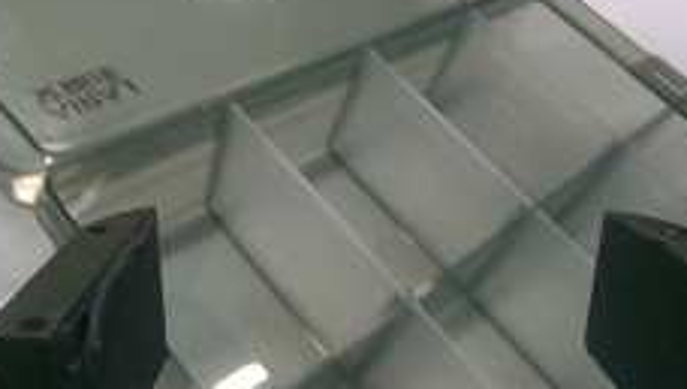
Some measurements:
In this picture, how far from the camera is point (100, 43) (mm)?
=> I'd say 219 mm.
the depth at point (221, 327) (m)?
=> About 0.167 m.
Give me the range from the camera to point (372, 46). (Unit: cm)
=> 19.3 cm.
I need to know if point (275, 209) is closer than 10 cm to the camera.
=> No
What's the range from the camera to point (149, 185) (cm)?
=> Around 18.2 cm.
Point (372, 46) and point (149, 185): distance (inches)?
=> Roughly 3.0 in in a straight line.
